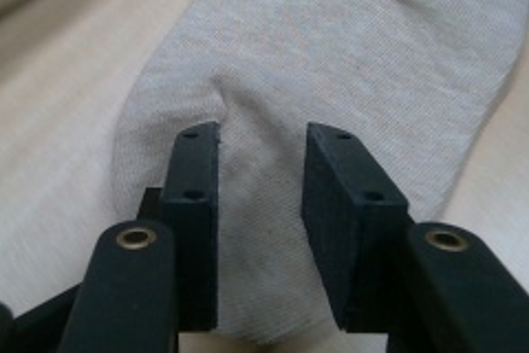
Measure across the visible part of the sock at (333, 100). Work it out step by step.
True size ≈ 7.8 cm
Endpoints: (182, 20), (459, 166)
Size in the image = sqrt((459 - 182)^2 + (166 - 20)^2) = 313 px
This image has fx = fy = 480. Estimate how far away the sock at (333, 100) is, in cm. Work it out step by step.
Depth = focal length * true size / size in the image = 480 * 7.8 / 313 = 12.0 cm
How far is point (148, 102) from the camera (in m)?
0.110
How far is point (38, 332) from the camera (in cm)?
6.1
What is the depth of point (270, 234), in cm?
9.6
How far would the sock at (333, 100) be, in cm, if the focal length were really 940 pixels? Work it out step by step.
Depth = focal length * true size / size in the image = 940 * 7.8 / 313 = 23.4 cm
